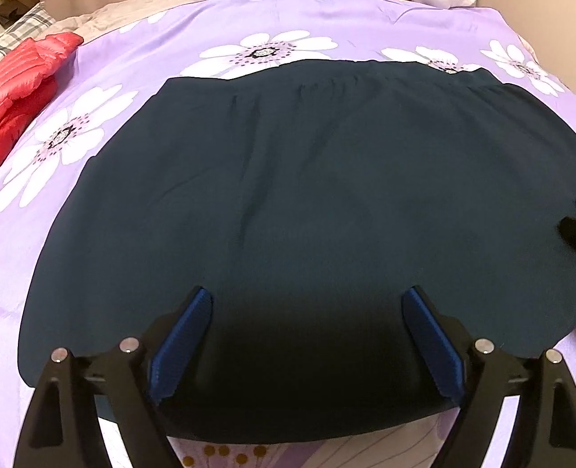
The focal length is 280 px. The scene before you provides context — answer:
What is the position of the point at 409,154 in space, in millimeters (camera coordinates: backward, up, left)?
(-163, 52, -79)

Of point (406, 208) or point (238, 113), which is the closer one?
point (406, 208)

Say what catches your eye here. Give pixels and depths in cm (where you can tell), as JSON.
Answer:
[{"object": "dark navy garment", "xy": [305, 199], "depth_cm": 14.9}, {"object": "red puffer jacket", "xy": [2, 110]}, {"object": "purple flowered bedspread", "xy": [136, 43], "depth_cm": 42.3}]

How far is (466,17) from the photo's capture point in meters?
0.442

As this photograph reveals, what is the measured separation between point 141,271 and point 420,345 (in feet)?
0.437

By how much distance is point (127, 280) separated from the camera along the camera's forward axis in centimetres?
12.5

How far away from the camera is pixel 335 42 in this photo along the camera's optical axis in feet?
1.248

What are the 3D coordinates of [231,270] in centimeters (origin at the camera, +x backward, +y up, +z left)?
(-12.5, -1.7, 2.6)

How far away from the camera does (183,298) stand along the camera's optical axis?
0.119 metres

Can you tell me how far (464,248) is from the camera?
120 millimetres

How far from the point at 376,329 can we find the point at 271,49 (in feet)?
1.398

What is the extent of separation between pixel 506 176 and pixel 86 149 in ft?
1.363

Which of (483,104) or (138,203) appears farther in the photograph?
(483,104)

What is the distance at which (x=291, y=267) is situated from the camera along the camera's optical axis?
124mm

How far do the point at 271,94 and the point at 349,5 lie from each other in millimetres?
460

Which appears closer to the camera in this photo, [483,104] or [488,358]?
[488,358]

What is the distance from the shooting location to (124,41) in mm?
421

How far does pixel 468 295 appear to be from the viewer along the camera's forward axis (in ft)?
0.354
